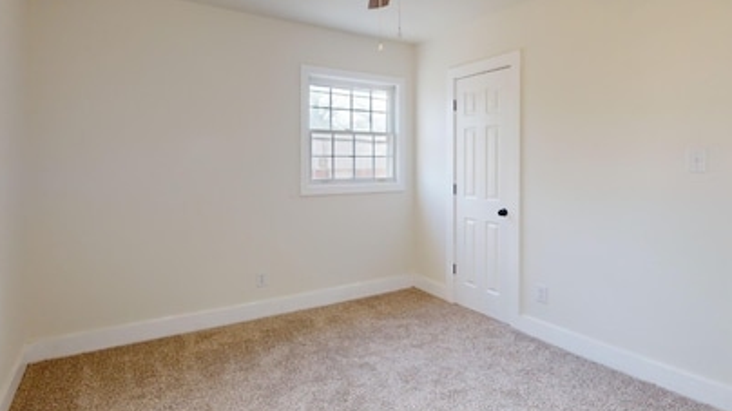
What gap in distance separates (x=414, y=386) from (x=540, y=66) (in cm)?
250

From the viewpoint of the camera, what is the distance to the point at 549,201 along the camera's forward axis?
11.3ft

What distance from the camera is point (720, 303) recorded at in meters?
2.52

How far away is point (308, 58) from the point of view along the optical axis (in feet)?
13.4

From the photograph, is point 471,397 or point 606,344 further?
point 606,344

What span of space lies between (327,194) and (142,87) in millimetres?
1783

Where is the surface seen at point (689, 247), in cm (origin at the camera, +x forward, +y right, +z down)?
(264, 187, 24)

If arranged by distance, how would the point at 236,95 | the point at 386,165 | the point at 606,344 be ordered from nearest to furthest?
the point at 606,344 → the point at 236,95 → the point at 386,165

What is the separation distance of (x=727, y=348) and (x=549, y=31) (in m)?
2.33

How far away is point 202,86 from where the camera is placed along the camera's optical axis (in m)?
3.59

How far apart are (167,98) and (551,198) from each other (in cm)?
303

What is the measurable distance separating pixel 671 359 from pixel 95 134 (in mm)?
4064

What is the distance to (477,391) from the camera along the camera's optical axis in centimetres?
266

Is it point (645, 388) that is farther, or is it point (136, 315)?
point (136, 315)

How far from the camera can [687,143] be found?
2.64 meters

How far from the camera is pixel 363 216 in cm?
452

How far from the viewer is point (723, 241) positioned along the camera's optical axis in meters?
2.50

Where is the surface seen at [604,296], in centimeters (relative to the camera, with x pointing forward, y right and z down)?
(310, 162, 62)

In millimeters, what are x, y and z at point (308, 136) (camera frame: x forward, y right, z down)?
(4150, -529, -634)

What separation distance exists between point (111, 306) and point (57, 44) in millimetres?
1886

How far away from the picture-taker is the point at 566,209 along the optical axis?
3.33 meters

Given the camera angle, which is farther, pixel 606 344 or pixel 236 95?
pixel 236 95

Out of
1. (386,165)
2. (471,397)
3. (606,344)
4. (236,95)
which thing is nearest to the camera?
(471,397)
